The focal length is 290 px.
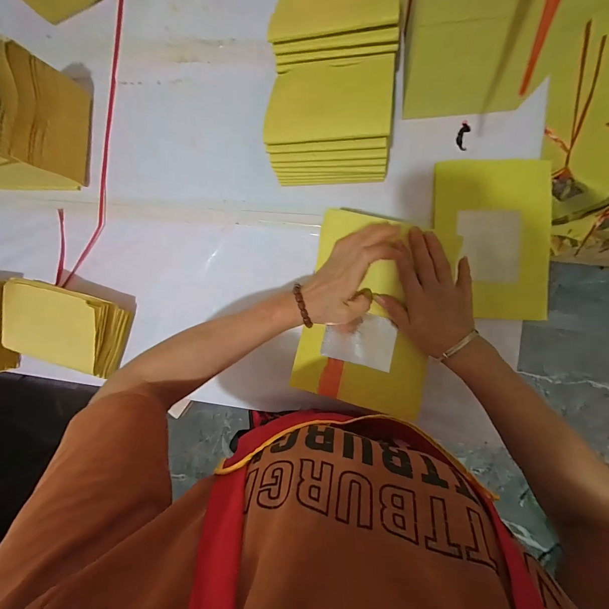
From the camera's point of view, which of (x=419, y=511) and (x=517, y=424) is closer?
(x=419, y=511)

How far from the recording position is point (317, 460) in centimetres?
19.8

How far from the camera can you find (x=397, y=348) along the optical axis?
1.180 ft

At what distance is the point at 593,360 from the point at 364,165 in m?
1.450

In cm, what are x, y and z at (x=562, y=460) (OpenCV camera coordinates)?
(23.2, 14.1, 26.2)

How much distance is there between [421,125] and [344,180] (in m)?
0.148

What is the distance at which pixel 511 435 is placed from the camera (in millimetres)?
296

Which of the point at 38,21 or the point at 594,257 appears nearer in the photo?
the point at 38,21

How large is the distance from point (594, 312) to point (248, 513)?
5.460 ft

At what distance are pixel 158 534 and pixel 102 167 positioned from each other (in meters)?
0.580

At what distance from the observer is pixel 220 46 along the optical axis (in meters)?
0.495

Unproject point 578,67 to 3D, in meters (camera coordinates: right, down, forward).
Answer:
(0.642, -0.555, 0.683)

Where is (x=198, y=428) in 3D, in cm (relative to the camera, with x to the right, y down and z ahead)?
(-51.5, 60.3, 141.9)

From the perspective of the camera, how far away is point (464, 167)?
42.1cm

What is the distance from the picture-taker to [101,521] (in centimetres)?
17.0

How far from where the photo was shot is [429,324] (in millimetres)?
326

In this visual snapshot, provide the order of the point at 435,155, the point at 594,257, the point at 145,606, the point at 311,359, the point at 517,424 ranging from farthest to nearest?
the point at 594,257 → the point at 435,155 → the point at 311,359 → the point at 517,424 → the point at 145,606

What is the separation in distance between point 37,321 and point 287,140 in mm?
475

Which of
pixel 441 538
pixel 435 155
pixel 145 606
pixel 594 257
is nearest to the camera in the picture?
pixel 145 606

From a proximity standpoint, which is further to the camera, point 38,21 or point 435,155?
point 38,21

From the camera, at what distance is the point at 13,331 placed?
465mm

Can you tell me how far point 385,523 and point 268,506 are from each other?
71mm

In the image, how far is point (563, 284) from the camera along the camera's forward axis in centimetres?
123.7
